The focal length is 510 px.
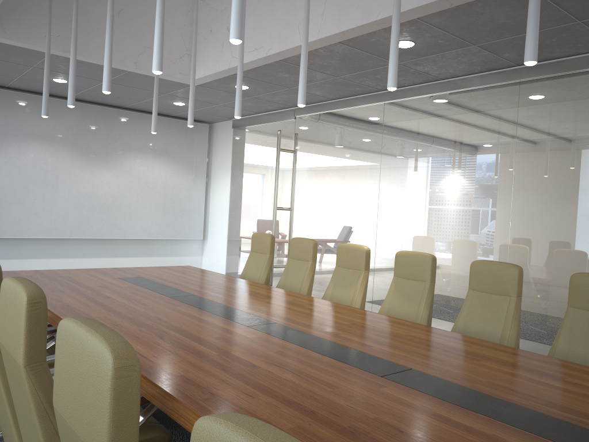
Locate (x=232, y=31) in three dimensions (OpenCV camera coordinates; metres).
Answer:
(-0.34, -1.03, 2.78)

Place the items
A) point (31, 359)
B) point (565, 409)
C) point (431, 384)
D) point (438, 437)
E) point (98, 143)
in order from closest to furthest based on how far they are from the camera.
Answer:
point (31, 359), point (438, 437), point (565, 409), point (431, 384), point (98, 143)

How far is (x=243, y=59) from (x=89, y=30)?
2.54 metres

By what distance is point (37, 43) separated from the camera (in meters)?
6.06

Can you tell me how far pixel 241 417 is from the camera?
797mm

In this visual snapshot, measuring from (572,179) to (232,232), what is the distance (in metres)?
6.51

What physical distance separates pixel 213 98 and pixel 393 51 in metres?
5.34

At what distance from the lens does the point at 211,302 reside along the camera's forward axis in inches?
172

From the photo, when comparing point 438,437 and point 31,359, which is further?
point 438,437

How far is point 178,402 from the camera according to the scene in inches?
85.4

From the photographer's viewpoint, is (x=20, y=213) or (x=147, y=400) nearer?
(x=147, y=400)

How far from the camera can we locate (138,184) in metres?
10.0

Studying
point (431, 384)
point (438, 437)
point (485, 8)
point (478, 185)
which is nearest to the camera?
point (438, 437)

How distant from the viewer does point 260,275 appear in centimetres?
641

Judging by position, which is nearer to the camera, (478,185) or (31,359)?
(31,359)

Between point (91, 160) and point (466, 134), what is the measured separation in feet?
21.8

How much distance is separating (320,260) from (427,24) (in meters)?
4.43

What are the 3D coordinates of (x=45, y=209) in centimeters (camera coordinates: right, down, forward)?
(-439, -20, 898)

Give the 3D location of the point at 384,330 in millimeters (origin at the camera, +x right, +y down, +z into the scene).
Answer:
(654, 792, 3704)

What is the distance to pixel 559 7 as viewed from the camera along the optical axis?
13.7ft

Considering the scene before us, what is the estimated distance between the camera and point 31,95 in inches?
344

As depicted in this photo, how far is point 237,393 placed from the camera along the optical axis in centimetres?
228

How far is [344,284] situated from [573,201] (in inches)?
100
